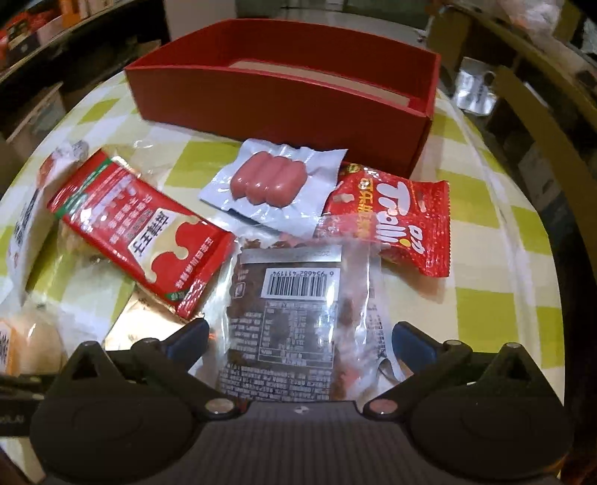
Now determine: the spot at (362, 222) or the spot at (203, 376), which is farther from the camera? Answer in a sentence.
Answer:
Of the spot at (362, 222) and the spot at (203, 376), the more remote from the camera is the spot at (362, 222).
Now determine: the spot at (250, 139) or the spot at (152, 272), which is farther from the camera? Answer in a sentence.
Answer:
Of the spot at (250, 139) and the spot at (152, 272), the more remote from the camera is the spot at (250, 139).
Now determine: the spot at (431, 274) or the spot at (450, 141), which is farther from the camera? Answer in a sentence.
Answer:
Of the spot at (431, 274) and the spot at (450, 141), the more remote from the camera is the spot at (450, 141).
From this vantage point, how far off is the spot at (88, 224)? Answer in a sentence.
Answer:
The camera sees the spot at (88, 224) at a depth of 140 mm.
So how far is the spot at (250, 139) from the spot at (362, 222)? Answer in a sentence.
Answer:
The Euclidean distance from the spot at (250, 139) to the spot at (362, 222) measures 118 mm.
